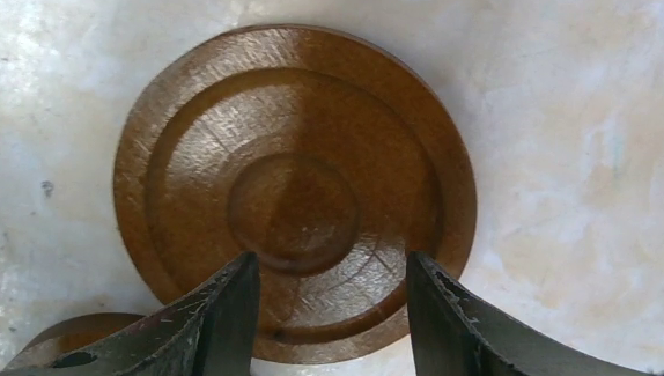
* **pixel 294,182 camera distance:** 151 mm
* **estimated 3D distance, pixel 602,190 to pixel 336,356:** 101 mm
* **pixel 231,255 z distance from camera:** 161 mm
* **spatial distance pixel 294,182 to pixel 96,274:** 82 mm
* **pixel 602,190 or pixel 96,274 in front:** pixel 602,190
